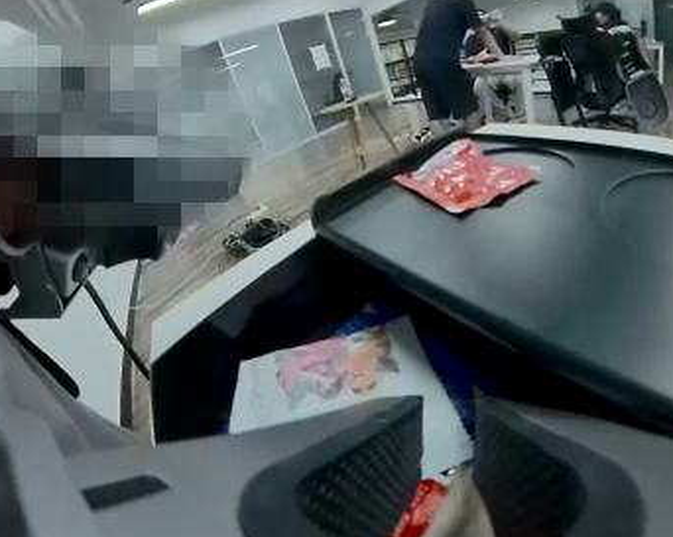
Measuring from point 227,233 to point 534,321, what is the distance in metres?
3.17

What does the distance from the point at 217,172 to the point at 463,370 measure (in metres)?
0.14

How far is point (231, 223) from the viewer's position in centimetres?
321.5

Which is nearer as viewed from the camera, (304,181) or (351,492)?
(351,492)

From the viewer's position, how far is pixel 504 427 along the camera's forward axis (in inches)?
3.12

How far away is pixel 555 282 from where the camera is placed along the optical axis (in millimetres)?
73

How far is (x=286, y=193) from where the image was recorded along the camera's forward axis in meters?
3.33

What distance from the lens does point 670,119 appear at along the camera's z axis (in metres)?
1.46

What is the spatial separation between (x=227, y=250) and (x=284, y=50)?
4.05 m

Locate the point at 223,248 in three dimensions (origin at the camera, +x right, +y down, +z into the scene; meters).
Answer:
(-0.992, -0.162, 2.725)

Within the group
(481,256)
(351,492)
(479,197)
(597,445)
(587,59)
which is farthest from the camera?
(587,59)

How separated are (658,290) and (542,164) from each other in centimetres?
10.6

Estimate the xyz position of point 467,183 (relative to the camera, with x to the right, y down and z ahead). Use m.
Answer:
(0.064, -0.044, 0.137)

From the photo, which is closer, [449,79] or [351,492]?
[351,492]

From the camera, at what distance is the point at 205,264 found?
2615 millimetres

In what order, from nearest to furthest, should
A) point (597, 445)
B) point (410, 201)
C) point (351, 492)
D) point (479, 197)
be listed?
1. point (597, 445)
2. point (351, 492)
3. point (479, 197)
4. point (410, 201)

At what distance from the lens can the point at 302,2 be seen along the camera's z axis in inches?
172.70

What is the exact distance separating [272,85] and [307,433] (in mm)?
5752

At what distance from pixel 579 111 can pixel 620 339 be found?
9.118 ft

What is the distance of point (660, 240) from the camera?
6.0cm

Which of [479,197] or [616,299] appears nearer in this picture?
[616,299]

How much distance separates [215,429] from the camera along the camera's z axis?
0.589 ft

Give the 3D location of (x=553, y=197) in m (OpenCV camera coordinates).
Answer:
(0.093, -0.032, 0.104)
